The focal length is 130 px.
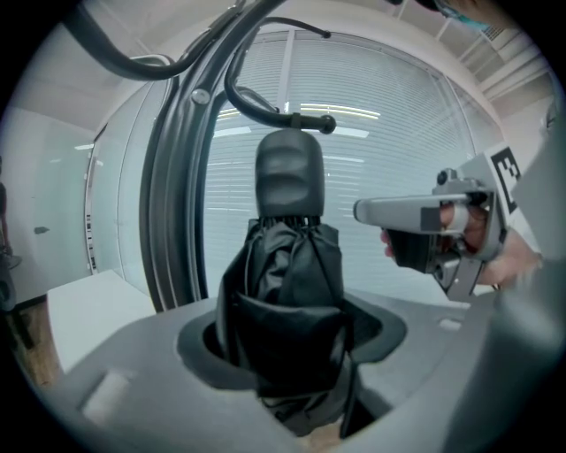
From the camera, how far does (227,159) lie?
47.2 cm

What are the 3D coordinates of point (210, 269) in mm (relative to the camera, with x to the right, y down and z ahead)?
(-322, 187, 507)

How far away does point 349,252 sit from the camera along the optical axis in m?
0.47

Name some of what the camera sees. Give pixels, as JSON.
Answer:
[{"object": "folded black umbrella", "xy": [287, 291]}, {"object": "handle", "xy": [290, 175]}, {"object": "curved rack hook", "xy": [275, 119]}]

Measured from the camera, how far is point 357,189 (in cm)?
44.4

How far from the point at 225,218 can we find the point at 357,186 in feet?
1.67

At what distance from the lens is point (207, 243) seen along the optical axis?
501 mm

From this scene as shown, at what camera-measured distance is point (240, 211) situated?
0.48 m

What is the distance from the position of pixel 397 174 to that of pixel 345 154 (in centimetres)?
23.4

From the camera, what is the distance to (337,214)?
45.7 cm

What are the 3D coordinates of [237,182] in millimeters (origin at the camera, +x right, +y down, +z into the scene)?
(-183, -162, 473)

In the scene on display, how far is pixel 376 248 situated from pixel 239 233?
1.738 feet

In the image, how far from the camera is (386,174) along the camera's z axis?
429 millimetres

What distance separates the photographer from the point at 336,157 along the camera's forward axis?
44.3cm

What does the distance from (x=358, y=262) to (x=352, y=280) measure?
7.7cm
